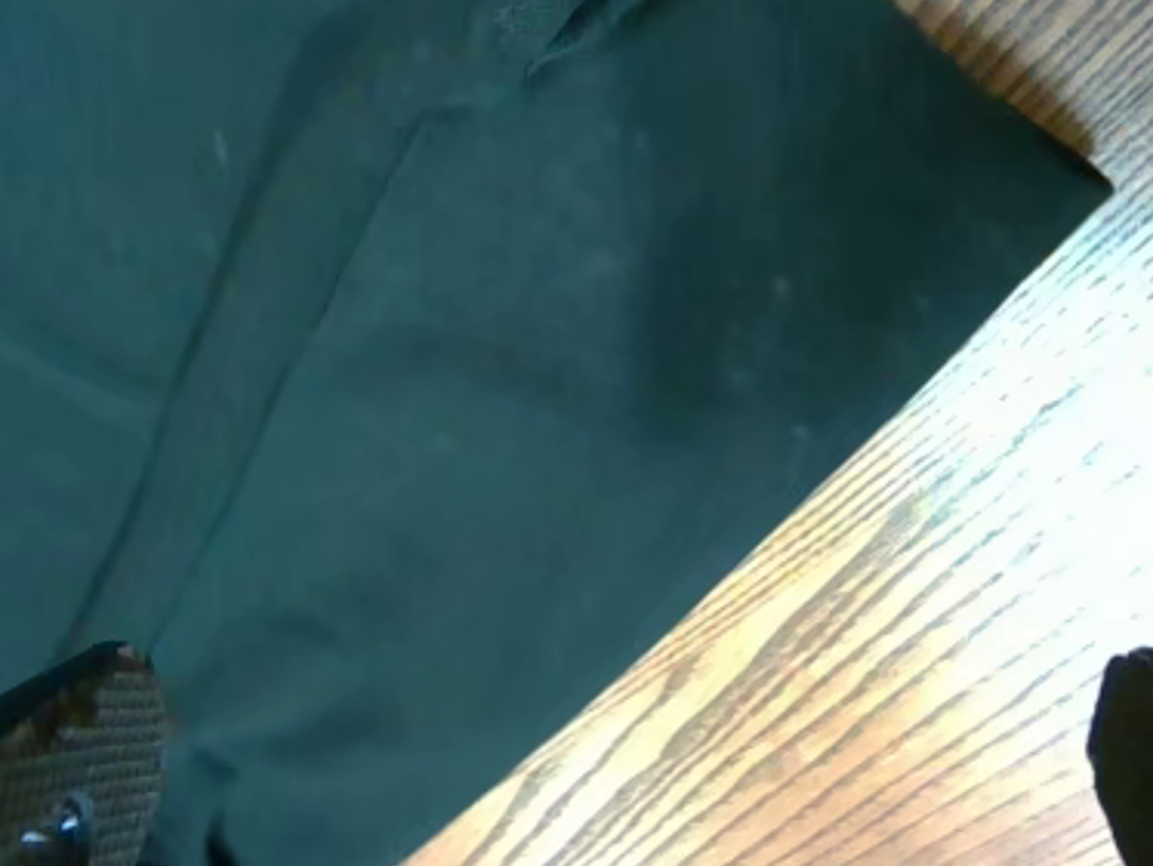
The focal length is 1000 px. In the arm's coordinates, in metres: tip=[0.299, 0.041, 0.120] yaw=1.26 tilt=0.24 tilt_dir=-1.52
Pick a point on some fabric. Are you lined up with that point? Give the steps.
Fabric: pixel (337, 214)
Where the gripper would land: (770, 203)
Offset right in the picture ≈ -0.099 m
Offset up in the picture ≈ -0.014 m
Picture right, in the arm's axes = (cos(yaw), sin(yaw)) = (cos(1.26), sin(1.26)) = (0.306, 0.952)
Picture up, in the arm's axes = (-sin(yaw), cos(yaw)) = (-0.952, 0.306)
Move = offset right * picture right + offset up * picture up = -0.099 * (0.306, 0.952) + (-0.014) * (-0.952, 0.306) = (-0.017, -0.099) m
Goal = tip + move = (0.299, 0.041) + (-0.017, -0.099) = (0.282, -0.058) m
Distance to move = sqrt((-0.017)^2 + (-0.099)^2) = 0.100 m
Lined up (within 0.02 m)? 0.100 >= 0.02, so no
